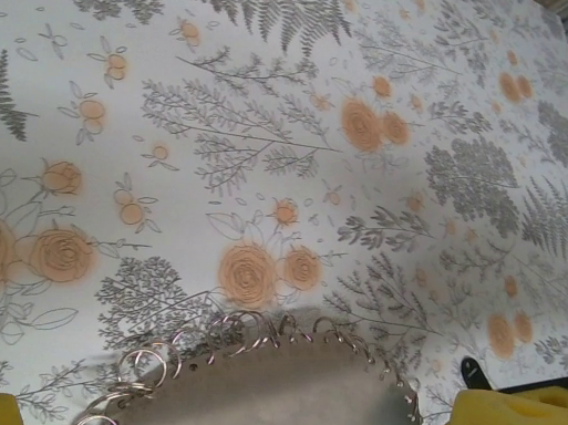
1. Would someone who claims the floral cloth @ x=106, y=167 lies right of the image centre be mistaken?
Yes
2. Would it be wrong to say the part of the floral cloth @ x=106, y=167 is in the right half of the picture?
Yes
